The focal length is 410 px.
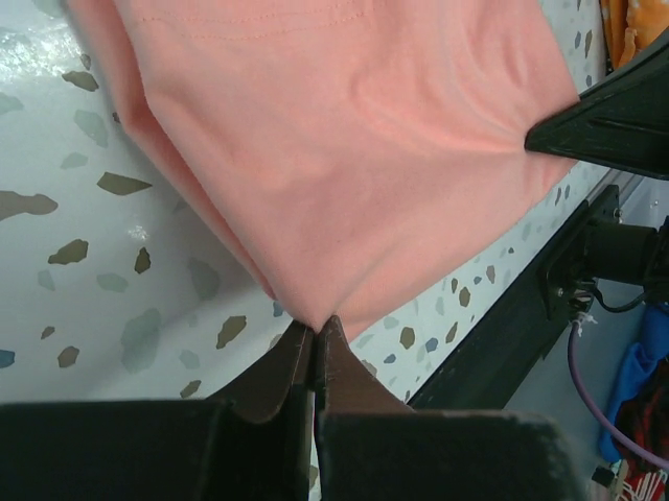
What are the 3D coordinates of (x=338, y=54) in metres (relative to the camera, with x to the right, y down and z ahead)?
(-0.002, -0.095, 0.192)

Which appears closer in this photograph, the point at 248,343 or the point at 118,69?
the point at 118,69

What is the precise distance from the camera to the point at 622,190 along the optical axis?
1.724 feet

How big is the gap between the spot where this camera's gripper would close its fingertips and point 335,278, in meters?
0.02

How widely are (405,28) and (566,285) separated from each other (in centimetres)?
34.5

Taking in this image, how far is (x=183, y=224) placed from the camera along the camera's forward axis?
0.17 m

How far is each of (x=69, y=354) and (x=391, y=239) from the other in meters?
0.14

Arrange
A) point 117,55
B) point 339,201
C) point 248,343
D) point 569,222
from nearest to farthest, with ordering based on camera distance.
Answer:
point 117,55 → point 339,201 → point 248,343 → point 569,222

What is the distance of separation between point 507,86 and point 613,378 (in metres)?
0.63

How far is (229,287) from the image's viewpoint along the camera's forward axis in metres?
0.19

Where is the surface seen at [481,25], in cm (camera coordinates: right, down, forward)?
(8.0, -13.1, 23.1)

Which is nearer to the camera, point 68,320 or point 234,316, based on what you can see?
point 68,320

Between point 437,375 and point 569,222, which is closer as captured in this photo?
point 437,375

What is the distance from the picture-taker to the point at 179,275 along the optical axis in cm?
17.5

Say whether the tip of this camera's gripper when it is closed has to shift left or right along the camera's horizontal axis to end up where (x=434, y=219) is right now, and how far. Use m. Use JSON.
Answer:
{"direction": "right", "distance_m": 0.054}

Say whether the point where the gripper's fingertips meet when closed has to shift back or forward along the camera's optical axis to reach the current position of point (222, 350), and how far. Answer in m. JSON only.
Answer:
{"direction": "forward", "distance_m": 0.046}

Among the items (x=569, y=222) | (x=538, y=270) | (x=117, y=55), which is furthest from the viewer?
(x=569, y=222)

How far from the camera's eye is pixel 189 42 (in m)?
0.15

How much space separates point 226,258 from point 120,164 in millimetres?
59

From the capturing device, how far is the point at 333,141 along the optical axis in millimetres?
187

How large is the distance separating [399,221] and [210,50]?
0.10 meters

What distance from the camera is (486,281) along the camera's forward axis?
349 millimetres

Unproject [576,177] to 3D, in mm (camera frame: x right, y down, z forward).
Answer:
(255, -82, 437)

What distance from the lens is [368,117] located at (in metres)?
0.20

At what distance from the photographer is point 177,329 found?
0.584 feet

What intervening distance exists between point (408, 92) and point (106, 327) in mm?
178

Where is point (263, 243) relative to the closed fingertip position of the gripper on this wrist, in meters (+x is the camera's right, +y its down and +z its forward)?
(-0.019, -0.028, -0.005)
